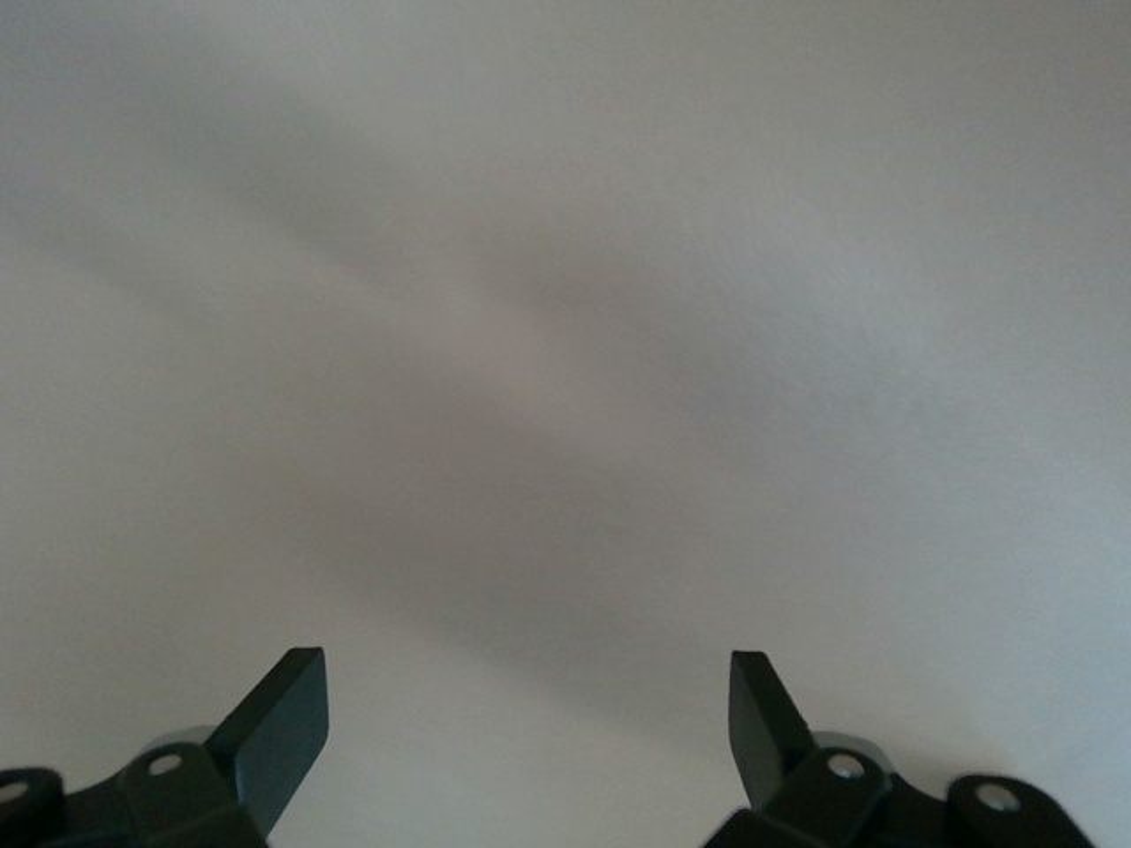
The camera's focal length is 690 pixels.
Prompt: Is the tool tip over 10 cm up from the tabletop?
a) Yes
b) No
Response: a

